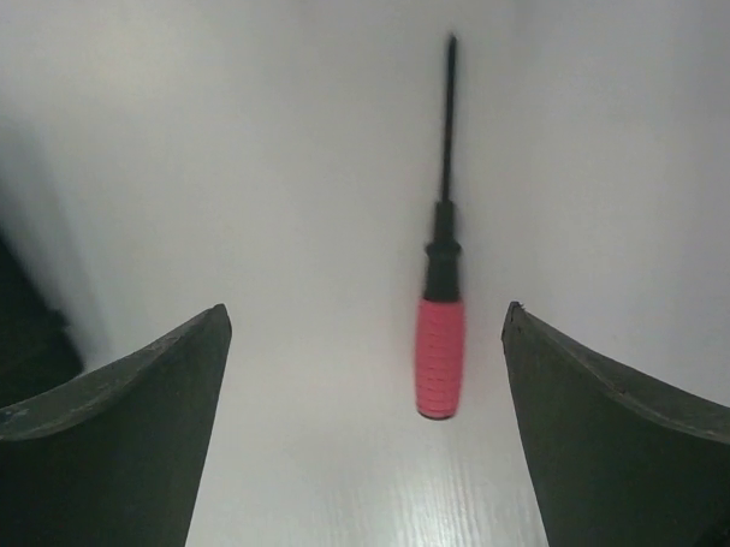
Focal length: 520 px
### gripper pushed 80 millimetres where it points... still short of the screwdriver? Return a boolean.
false

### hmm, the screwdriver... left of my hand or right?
right

